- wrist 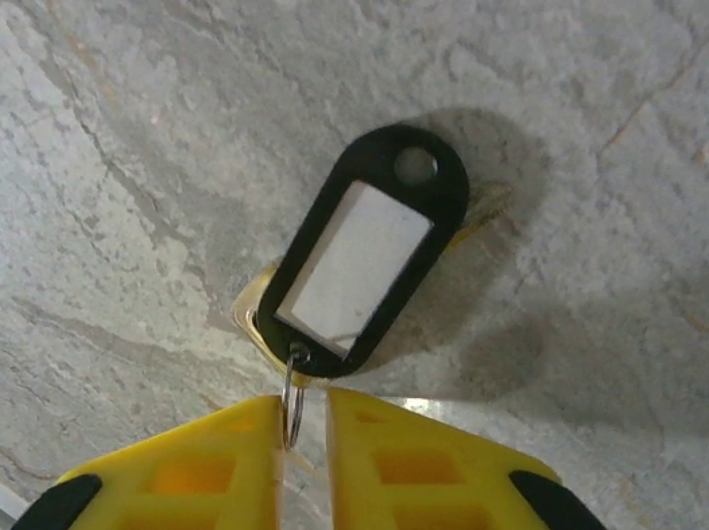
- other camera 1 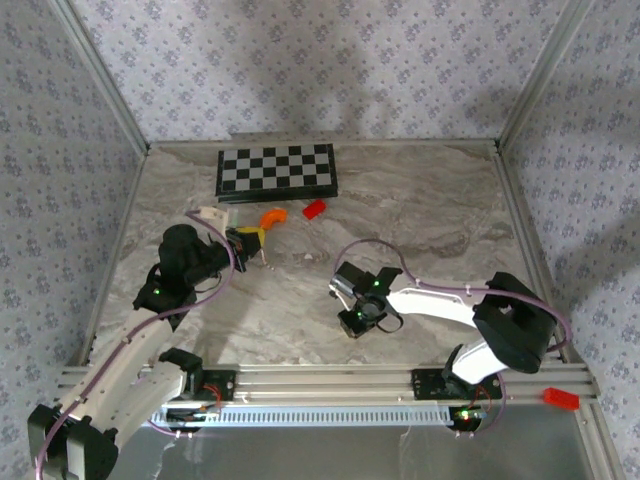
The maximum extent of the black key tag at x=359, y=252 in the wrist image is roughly 4.8 centimeters.
